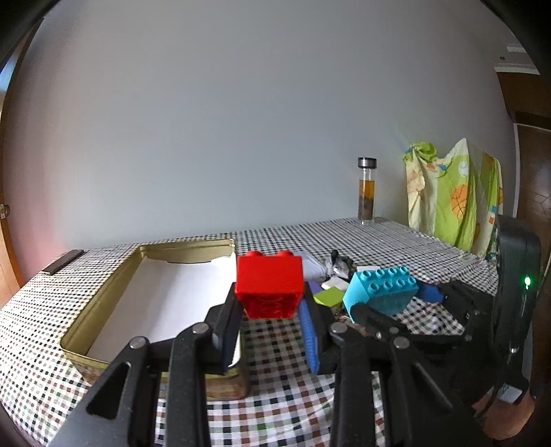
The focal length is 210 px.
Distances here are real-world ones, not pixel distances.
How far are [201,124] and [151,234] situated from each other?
1.127ft

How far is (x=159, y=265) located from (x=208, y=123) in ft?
1.275

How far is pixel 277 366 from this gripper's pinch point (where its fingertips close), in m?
0.106

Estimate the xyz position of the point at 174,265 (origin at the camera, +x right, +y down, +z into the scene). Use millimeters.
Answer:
(-182, 58, 370)

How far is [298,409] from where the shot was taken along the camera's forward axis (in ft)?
0.422

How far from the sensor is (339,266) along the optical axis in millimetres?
313

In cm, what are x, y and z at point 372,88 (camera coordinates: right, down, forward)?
(37.5, -53.8, 56.5)

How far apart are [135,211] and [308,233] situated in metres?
0.497

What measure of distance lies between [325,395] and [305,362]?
45 mm

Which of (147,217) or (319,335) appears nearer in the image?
(319,335)

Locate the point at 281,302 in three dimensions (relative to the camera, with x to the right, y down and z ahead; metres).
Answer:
(0.006, 0.033, 0.100)

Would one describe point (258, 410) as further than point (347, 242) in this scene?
No

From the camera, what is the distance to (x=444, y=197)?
63.6 centimetres

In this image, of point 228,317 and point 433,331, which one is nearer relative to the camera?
point 228,317

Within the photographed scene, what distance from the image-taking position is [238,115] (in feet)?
1.674

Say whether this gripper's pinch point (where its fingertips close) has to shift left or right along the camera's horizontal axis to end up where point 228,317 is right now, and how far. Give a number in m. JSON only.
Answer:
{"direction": "left", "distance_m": 0.017}

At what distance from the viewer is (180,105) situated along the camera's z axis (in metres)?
0.462

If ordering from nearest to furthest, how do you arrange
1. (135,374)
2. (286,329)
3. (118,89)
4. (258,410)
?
(135,374), (258,410), (286,329), (118,89)

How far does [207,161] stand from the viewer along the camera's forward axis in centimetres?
53.1

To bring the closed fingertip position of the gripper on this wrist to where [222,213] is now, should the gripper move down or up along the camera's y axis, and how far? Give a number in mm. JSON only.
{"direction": "up", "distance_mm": 94}

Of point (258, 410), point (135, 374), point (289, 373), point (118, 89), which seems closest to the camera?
point (135, 374)

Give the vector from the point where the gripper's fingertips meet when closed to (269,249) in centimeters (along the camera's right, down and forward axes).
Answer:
(0.1, -0.3, 33.4)

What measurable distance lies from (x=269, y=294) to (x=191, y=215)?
0.527 m

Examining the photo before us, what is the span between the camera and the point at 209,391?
0.129m

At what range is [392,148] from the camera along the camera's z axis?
653mm

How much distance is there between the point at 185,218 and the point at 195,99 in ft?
1.113

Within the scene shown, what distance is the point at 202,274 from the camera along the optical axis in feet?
1.145
